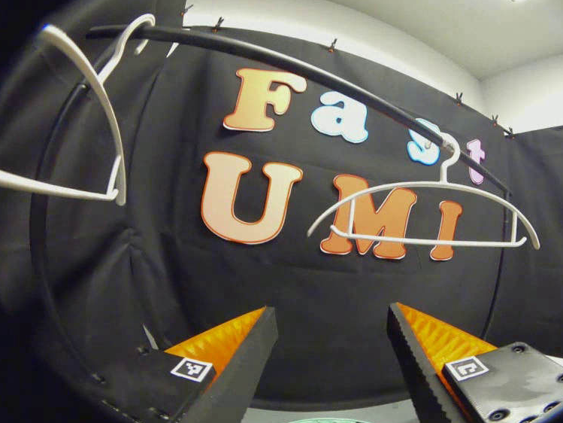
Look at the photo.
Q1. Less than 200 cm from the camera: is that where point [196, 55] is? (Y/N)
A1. Y.

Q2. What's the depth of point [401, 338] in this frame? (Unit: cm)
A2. Approx. 10.4 cm.

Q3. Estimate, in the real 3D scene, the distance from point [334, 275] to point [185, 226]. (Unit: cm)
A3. Approx. 53.5 cm.

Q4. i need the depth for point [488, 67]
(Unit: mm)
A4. Approx. 1334 mm.

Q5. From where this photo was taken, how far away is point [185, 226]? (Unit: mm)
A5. Approx. 778 mm.

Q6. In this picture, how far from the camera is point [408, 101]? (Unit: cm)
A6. Approx. 83.9 cm.

